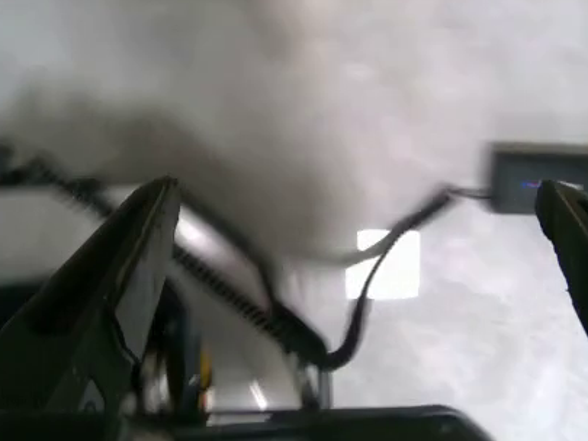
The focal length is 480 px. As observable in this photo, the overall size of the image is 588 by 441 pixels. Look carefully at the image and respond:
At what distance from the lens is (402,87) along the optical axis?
27.25 inches

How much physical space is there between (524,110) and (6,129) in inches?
30.46

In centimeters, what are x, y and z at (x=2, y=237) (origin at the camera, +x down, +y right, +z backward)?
(1.7, -29.7, -51.1)

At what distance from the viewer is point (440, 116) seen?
0.698m

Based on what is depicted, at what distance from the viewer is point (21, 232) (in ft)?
1.674

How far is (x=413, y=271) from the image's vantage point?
75.5 centimetres

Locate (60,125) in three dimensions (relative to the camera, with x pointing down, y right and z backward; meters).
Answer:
(-0.142, -0.345, -0.730)

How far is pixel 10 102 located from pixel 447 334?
76.2 cm

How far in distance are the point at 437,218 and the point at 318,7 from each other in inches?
14.13

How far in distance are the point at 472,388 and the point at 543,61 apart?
536 millimetres

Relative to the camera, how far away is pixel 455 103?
0.693m

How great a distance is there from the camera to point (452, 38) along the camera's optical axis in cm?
67.9

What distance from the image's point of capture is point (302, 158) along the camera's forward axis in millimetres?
724

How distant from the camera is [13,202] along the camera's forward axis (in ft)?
1.651

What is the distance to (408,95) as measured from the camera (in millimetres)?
694

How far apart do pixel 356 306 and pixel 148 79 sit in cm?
47.1

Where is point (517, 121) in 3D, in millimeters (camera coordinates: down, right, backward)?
(-150, 337, -693)

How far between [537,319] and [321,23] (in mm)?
583
